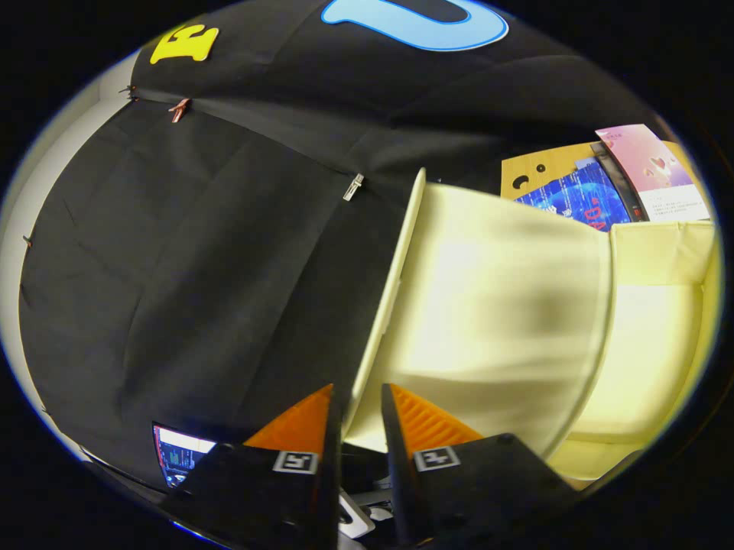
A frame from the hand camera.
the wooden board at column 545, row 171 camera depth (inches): 18
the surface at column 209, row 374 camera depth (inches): 23
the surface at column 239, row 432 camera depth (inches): 23
